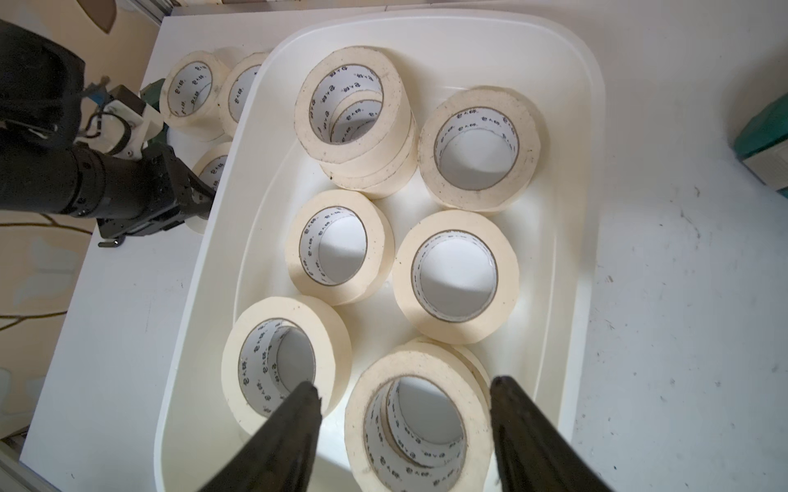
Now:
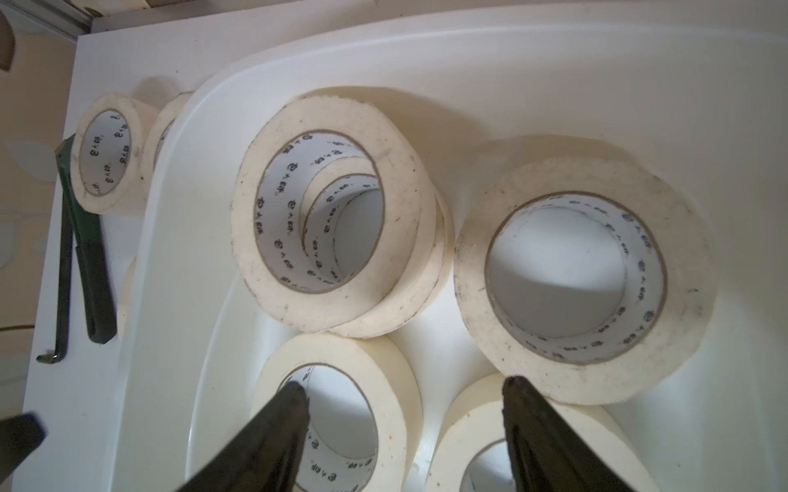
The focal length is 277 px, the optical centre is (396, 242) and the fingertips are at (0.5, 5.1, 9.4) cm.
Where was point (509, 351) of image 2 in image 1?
[444, 187]
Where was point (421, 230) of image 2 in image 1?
[401, 115]
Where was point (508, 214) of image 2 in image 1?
[448, 118]
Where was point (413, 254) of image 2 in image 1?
[396, 126]
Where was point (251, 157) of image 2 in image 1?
[310, 78]
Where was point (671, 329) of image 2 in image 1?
[519, 169]
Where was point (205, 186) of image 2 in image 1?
[277, 97]
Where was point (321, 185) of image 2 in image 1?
[345, 106]
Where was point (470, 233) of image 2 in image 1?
[427, 129]
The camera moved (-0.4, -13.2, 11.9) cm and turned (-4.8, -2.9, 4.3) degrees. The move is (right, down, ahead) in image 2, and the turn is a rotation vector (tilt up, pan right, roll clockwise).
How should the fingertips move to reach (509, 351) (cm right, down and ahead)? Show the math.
Match in image 1: (444, 187)
Lens distortion: small
Without the rotation = (444, 187) rotated by (4.8, 2.9, -4.3) degrees = (454, 158)
Disparity in y = 158 - 351 = -193 px
Pixels from centre = 158 - 242 = -84 px
Depth = (focal length * move down - pixels from centre * move ahead) / disparity = (277 * (-13.2) - (-84) * 11.9) / (-193) = (-3656.4 - (-999.6)) / (-193) = -2656.8 / (-193) = 13.8 cm
Right of the camera ≈ 5.7 cm
Down from the camera ≈ 5.1 cm
From the fingertips = (right, down, depth) - fingertips = (5.7, 5.1, 13.8) - (0.5, 5.1, 9.4) = (5.2, 0.0, 4.4) cm
If I closed now, would that point be between the fingertips? no
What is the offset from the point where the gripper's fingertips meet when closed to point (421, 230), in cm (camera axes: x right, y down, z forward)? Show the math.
Match in image 1: (401, 115)
Lens distortion: small, but non-square pixels can throw off triangulation
Depth by eye ≈ 13.3 cm
Right of the camera = (x - centre x) * depth / focal length = (421 - 396) * 13.3 / 277 = 1.2 cm
Down from the camera = (y - centre y) * depth / focal length = (230 - 242) * 13.3 / 277 = -0.6 cm
From the fingertips = (right, down, depth) - fingertips = (1.2, -0.6, 13.3) - (0.5, 5.1, 9.4) = (0.7, -5.7, 3.9) cm
If I closed now, would that point be between the fingertips? no
